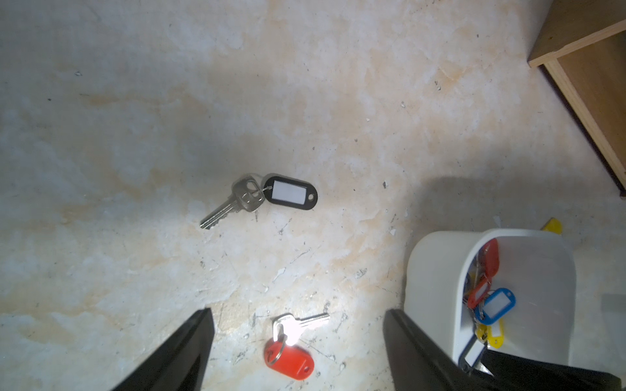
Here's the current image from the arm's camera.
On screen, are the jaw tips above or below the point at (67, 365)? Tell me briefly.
In the photo, the jaw tips are above the point at (67, 365).
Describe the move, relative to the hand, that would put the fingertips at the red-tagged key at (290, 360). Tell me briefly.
0.5 in left, 4.5 in down and 1.8 in forward, gripper frame.
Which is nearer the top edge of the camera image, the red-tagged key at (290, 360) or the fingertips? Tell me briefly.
The fingertips are closer to the top edge than the red-tagged key at (290, 360).
